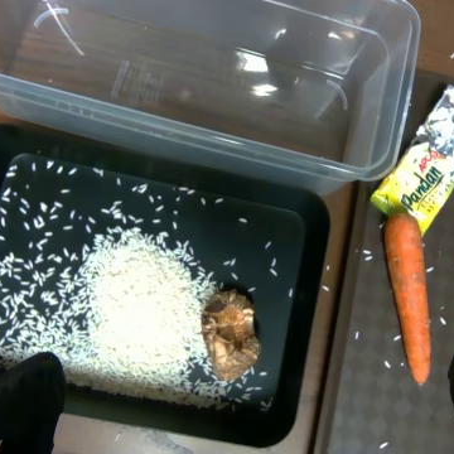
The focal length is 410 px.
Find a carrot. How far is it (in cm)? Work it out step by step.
Position in the image: (402, 233)
Edge pixels: (399, 213), (421, 383)
Apparent span = sqrt((421 - 399)^2 + (383 - 213)^2) = 171 px
Physical span: about 13.5 cm
Depth = focal length * physical span / apparent span = 410 * 13.5 / 171 = 32.4 cm
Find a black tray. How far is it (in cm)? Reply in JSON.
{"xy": [285, 212], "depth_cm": 34.2}
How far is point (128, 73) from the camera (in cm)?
34.9
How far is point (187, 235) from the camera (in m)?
0.332
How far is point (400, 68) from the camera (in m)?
0.274
